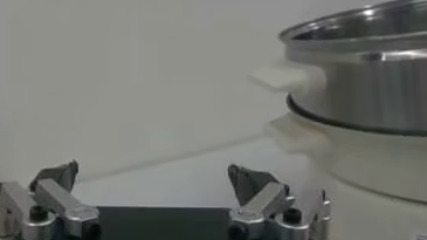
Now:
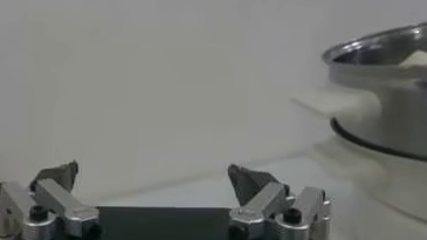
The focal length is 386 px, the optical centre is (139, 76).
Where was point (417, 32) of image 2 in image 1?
[370, 13]
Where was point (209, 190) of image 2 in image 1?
[176, 173]
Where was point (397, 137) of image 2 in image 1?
[342, 110]
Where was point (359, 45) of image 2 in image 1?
[316, 25]
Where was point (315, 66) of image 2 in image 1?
[282, 49]
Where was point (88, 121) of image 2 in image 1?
[58, 103]
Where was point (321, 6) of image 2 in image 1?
out of view
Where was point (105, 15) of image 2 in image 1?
out of view
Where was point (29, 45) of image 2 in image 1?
out of view
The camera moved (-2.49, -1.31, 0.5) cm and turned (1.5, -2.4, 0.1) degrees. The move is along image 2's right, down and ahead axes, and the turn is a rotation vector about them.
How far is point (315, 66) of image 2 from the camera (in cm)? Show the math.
In image 1: (282, 49)
Lens distortion: small
Corrected for the turn = (282, 49) rotated by (-1.5, 2.4, -0.1) degrees = (300, 59)
Parallax in x = 300 - 315 = -15 px
Pixels from centre = 300 - 139 = 161 px
Depth = (focal length * move right - pixels from centre * move ahead) / parallax = (386 * (-2.49) - 161 * 0.5) / (-15) = (-961.14 - 80.5) / (-15) = -1041.64 / (-15) = 69.4 cm
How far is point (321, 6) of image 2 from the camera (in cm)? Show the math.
In image 1: out of view, so can't triangulate
Estimated depth: about 67.0 cm
